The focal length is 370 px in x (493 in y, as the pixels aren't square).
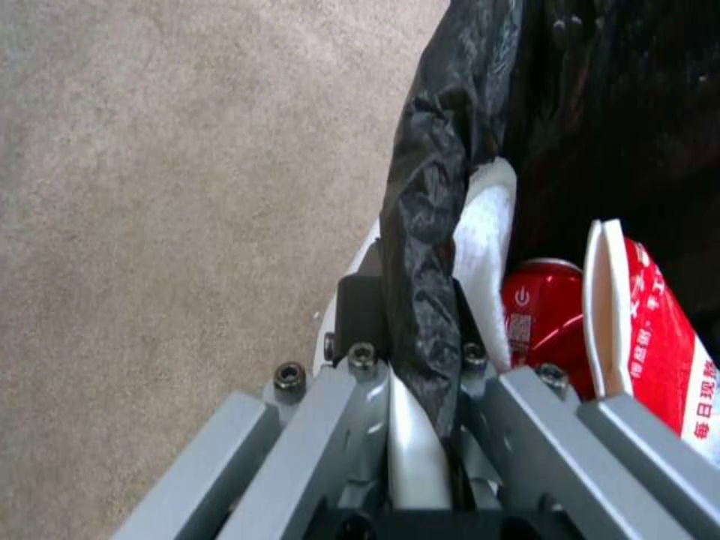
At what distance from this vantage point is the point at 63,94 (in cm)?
39.2

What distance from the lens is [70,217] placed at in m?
0.36

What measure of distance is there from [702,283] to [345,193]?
369 millimetres

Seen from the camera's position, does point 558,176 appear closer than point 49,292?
Yes

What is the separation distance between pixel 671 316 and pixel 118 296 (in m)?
0.41

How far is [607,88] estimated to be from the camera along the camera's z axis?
166mm

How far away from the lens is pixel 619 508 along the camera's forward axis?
0.185 ft

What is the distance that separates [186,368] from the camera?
354 millimetres

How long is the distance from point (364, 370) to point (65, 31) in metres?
0.52

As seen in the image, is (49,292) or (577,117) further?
(49,292)

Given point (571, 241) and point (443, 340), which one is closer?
point (443, 340)

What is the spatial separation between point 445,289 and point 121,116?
1.471ft

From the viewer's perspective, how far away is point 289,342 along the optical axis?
0.40 m

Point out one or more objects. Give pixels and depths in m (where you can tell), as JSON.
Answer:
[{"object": "trash bin", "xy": [436, 187]}, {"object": "crushed red can", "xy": [540, 316], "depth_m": 0.184}]

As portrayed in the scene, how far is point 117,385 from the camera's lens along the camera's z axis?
0.33m

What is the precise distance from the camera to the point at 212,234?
40.6cm

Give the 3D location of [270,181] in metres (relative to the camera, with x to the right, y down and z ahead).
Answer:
(-0.111, -0.079, 0.455)

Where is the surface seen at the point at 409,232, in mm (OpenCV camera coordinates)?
(13, -7, 94)
